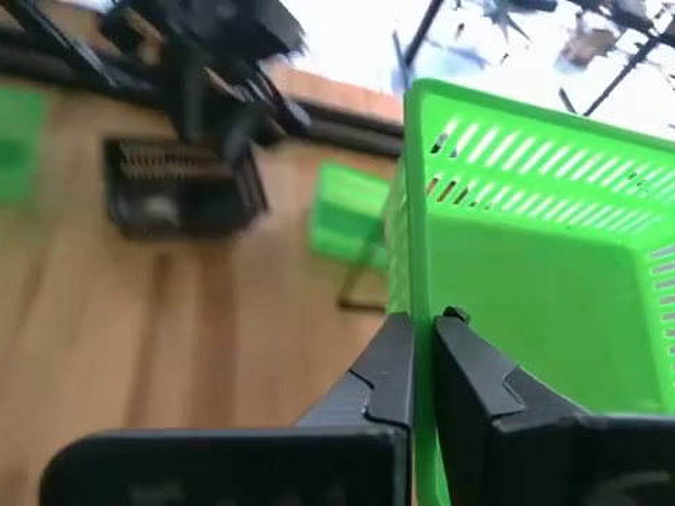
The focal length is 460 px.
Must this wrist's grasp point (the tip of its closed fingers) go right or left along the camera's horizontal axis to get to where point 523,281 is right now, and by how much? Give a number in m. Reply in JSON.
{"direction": "right", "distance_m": 0.062}

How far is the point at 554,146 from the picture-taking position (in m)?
0.17

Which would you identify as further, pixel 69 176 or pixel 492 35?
pixel 492 35

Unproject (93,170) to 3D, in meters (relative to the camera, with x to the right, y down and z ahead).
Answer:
(-0.269, -0.091, 0.526)

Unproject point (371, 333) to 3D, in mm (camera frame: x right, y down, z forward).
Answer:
(40, 93, 522)

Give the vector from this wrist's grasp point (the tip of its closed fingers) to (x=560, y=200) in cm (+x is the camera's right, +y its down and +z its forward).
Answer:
(7.7, -4.2, 8.3)

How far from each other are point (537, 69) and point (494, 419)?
3.97 meters

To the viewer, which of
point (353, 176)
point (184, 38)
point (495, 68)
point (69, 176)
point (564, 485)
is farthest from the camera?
point (495, 68)

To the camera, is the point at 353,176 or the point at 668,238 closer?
the point at 668,238

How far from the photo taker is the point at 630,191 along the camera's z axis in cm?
18.3

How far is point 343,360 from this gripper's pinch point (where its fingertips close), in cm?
39.4

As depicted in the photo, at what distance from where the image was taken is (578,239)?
0.21 metres

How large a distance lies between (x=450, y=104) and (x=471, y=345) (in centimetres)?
9.6

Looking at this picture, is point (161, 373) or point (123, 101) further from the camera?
point (123, 101)

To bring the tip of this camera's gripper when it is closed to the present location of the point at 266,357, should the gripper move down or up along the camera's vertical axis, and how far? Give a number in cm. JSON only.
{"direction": "down", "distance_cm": 8.6}

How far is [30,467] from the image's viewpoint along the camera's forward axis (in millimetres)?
353

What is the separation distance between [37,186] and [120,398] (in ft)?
0.81

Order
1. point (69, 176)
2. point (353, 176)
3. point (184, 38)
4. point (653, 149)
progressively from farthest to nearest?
point (353, 176)
point (69, 176)
point (184, 38)
point (653, 149)

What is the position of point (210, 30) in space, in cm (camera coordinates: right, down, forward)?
(-10.7, -18.9, 39.4)

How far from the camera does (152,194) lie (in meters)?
0.52

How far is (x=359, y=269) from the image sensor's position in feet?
1.83

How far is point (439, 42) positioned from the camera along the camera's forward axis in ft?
10.23

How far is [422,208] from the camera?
0.384 ft

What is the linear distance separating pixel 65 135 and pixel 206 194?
0.17m

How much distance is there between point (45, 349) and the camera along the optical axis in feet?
1.32

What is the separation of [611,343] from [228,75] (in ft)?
1.23

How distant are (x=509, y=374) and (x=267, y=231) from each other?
1.641 feet
